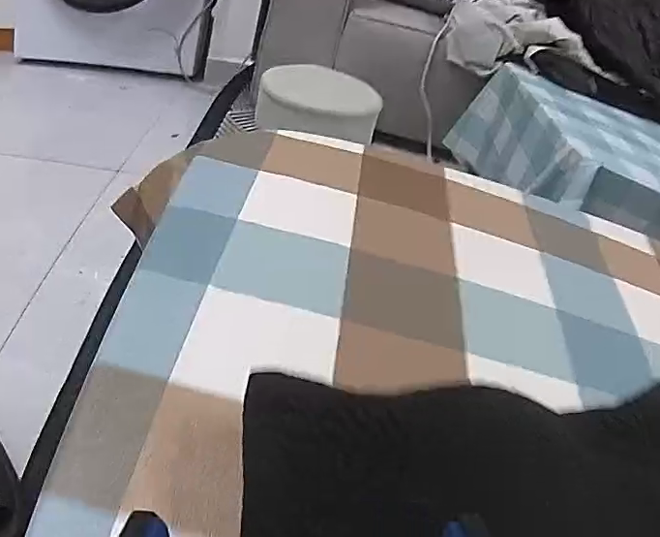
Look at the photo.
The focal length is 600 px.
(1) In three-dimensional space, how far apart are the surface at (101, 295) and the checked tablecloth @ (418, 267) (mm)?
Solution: In the real scene, the surface at (101, 295) and the checked tablecloth @ (418, 267) are separated by 796 mm, point to point.
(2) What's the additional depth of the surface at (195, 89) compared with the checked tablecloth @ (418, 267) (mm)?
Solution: Along the optical axis, the surface at (195, 89) is offset behind the checked tablecloth @ (418, 267) by 1469 mm.
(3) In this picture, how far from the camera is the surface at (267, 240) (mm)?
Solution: The camera is separated from the surface at (267, 240) by 347 mm.
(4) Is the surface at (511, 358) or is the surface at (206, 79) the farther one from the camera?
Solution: For the surface at (511, 358) versus the surface at (206, 79), the deeper object is the surface at (206, 79).
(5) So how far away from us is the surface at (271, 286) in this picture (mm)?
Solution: The camera sees the surface at (271, 286) at a depth of 314 mm.
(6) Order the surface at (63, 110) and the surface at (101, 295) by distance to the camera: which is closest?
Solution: Between the surface at (63, 110) and the surface at (101, 295), the one more in the foreground is the surface at (101, 295).
